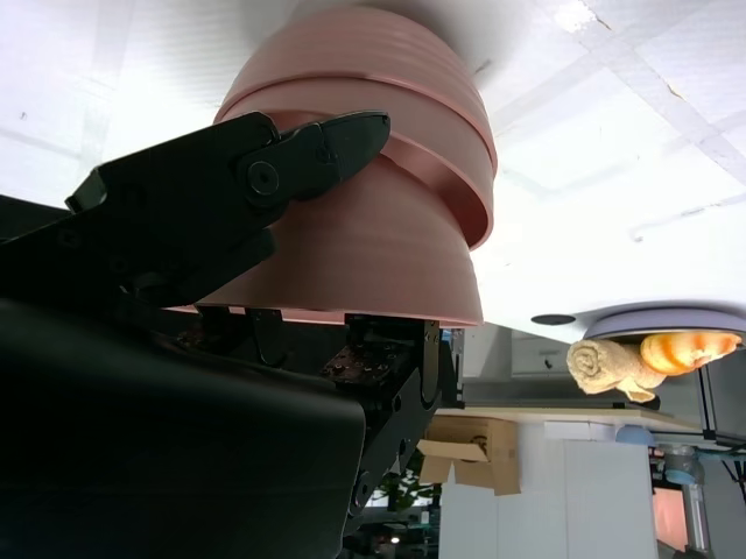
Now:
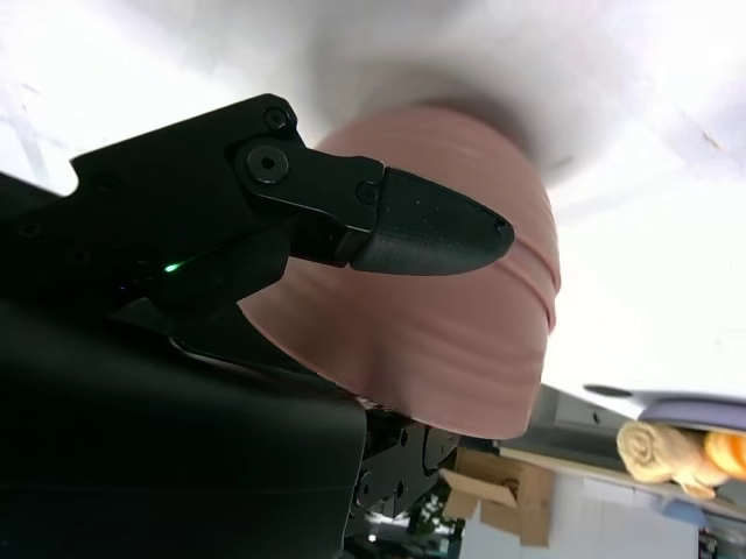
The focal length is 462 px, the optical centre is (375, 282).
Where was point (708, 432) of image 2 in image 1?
[642, 339]
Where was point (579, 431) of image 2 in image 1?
[535, 379]
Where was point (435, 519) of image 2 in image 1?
[413, 492]
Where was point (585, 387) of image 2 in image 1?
[533, 319]
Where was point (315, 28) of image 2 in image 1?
out of view
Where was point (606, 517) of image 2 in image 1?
[568, 454]
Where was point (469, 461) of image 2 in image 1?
[437, 427]
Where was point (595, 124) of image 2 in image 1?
[505, 20]
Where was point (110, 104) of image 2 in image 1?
[25, 59]
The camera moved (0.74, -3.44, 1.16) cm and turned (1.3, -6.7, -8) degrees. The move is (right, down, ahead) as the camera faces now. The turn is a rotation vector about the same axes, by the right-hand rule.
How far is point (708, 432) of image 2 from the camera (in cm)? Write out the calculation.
Match in image 1: (642, 339)
Lens distortion: small
With the camera's turn undone = (642, 339) rotated by (-1.3, 6.7, 8) degrees = (708, 398)
Disparity in y = 398 - 432 = -34 px
Pixels from centre = 398 - 282 = 116 px
Depth = (focal length × move down - pixels from centre × move ahead) / disparity = (462 × (-3.44) - 116 × 1.16) / (-34) = (-1589.28 - 134.56) / (-34) = -1723.84 / (-34) = 50.7 cm
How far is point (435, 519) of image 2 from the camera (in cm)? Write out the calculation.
Match in image 1: (413, 492)
Lens distortion: small
With the camera's turn undone = (413, 492) rotated by (-1.3, 6.7, 8) degrees = (437, 515)
Disparity in y = 515 - 519 = -4 px, too small to triangulate
Depth ≈ 356.6 cm
